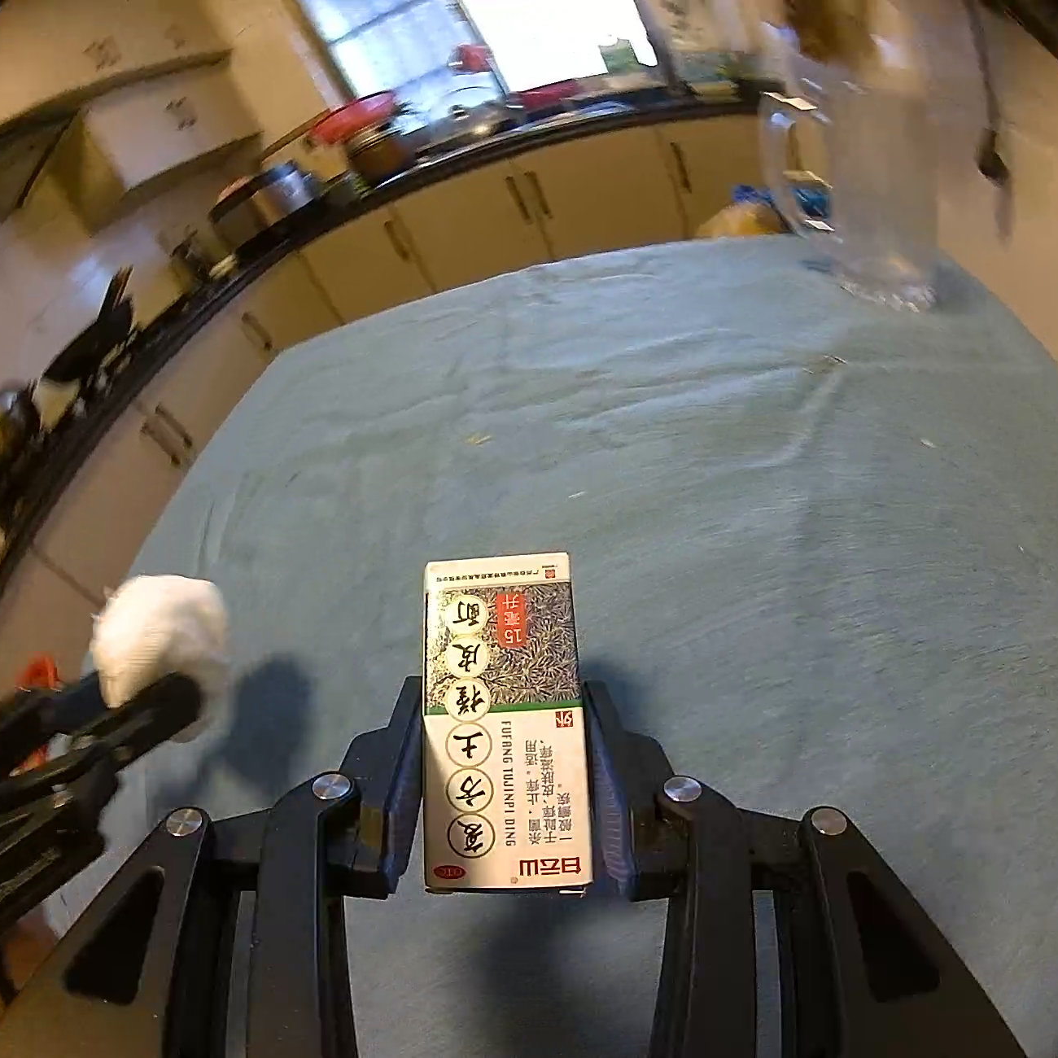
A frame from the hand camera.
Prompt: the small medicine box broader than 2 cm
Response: yes

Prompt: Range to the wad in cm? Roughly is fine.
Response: Its depth is about 14 cm.

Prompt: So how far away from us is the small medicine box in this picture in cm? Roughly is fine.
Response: Roughly 10 cm.

